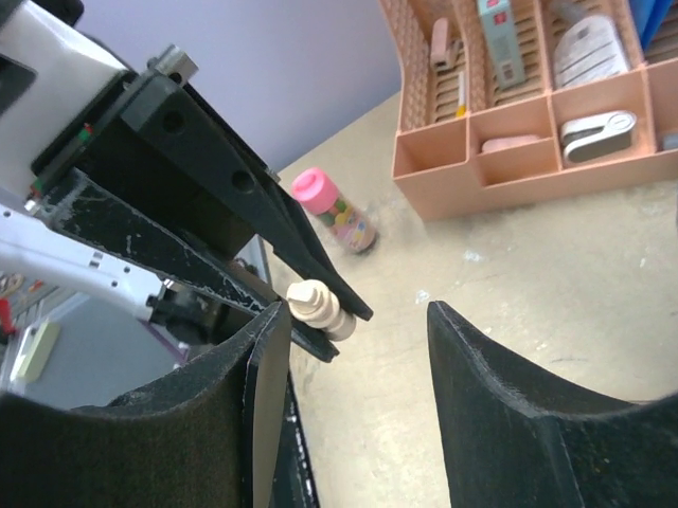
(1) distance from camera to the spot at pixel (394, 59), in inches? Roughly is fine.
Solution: From where the picture was taken, the spot at pixel (394, 59) is about 27 in away.
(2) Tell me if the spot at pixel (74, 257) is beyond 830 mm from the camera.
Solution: Nope.
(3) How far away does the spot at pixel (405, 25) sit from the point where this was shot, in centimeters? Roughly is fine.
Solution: The spot at pixel (405, 25) sits 59 cm from the camera.
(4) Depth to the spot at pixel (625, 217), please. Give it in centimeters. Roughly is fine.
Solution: Seen from the camera, the spot at pixel (625, 217) lies at a depth of 43 cm.
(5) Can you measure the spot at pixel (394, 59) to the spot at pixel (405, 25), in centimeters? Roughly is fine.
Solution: The actual distance between the spot at pixel (394, 59) and the spot at pixel (405, 25) is close to 10 cm.
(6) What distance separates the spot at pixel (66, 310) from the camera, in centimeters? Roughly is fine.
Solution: Seen from the camera, the spot at pixel (66, 310) lies at a depth of 87 cm.
